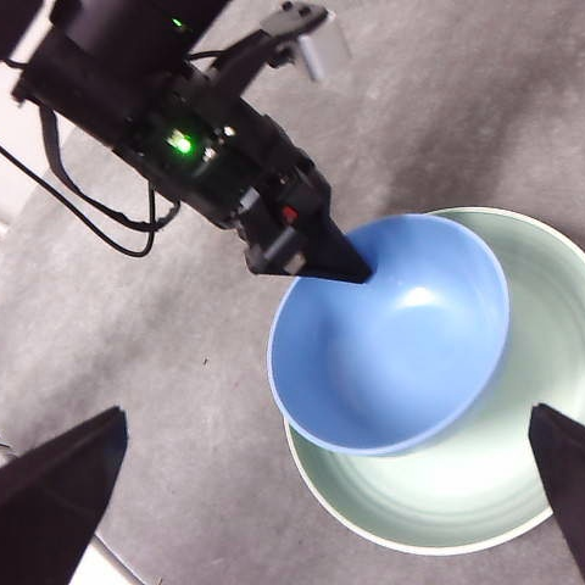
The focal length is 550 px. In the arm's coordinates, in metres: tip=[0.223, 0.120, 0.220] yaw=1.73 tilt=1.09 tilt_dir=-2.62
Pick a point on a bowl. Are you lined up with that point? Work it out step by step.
Bowl: pixel (397, 335)
Spot straight below the gripper: (559, 556)
Error right in the image ≈ -0.061 m
Error up in the image ≈ 0.124 m
Image right, in the arm's axes = (cos(yaw), sin(yaw)) = (cos(1.73), sin(1.73)) = (-0.159, 0.987)
Image up, in the arm's axes = (-sin(yaw), cos(yaw)) = (-0.987, -0.159)
Move = error right * image right + error up * image up = -0.061 * (-0.159, 0.987) + 0.124 * (-0.987, -0.159) = (-0.113, -0.080) m
Target = tip + move = (0.223, 0.120) + (-0.113, -0.080) = (0.110, 0.040) m
Distance to move = sqrt((-0.113)^2 + (-0.080)^2) = 0.138 m
Lined up (within 0.02 m)? 0.138 >= 0.02, so no
